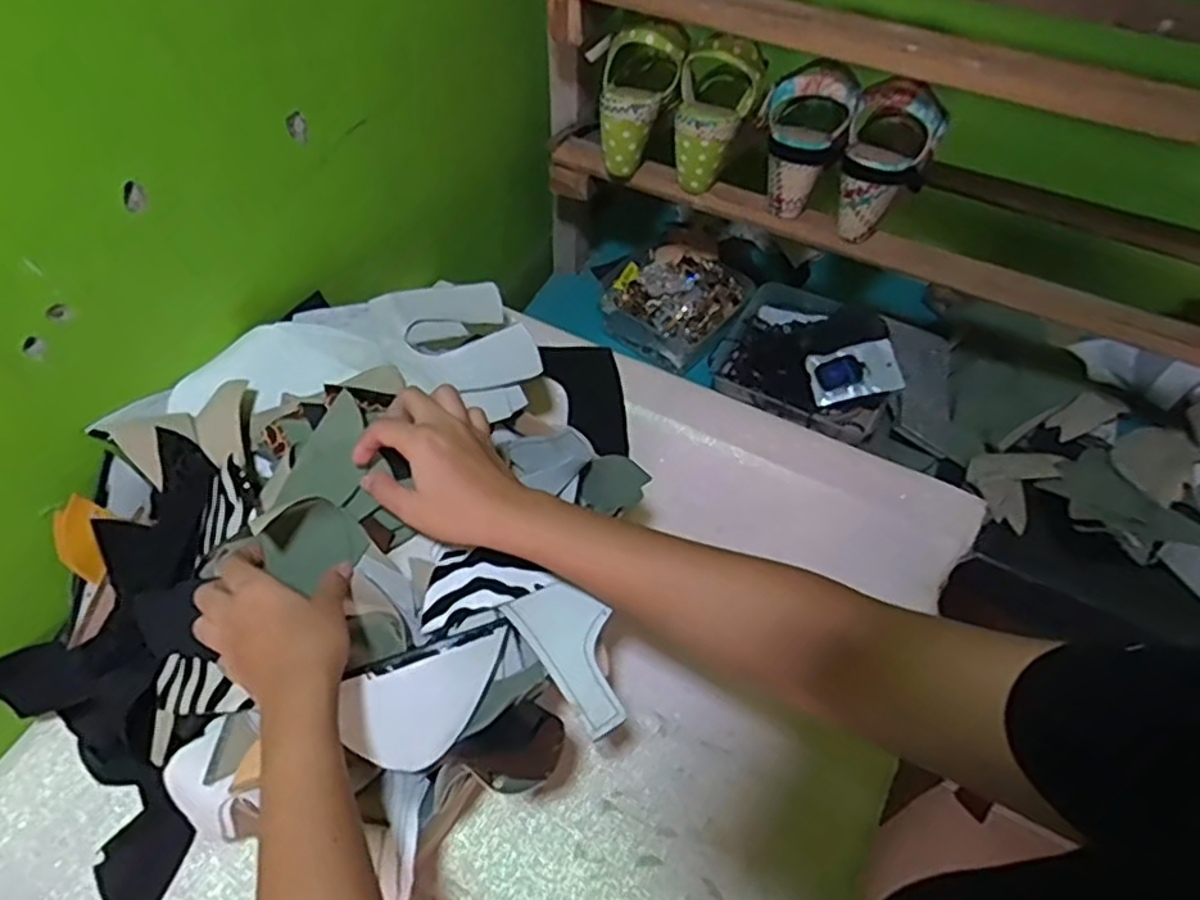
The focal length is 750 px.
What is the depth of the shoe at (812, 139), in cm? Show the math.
Edge pixels: (838, 61), (776, 217)
Real size parallel to the image plane ~ 16.3 cm
Size in the image = sqrt((838 - 776)**2 + (217 - 61)**2) = 168 px
Distance = focal length * real size / size in the image = 750 * 16.3 / 168 = 72.8 cm
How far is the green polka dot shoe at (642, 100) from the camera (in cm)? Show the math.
Edge pixels: (657, 19), (611, 179)
Real size parallel to the image plane ~ 17.0 cm
Size in the image = sqrt((657 - 611)**2 + (179 - 19)**2) = 166 px
Distance = focal length * real size / size in the image = 750 * 17.0 / 166 = 76.8 cm
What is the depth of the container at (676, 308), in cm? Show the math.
Edge pixels: (613, 265), (720, 337)
Real size parallel to the image plane ~ 17.0 cm
Size in the image = sqrt((720 - 613)**2 + (337 - 265)**2) = 129 px
Distance = focal length * real size / size in the image = 750 * 17.0 / 129 = 98.8 cm
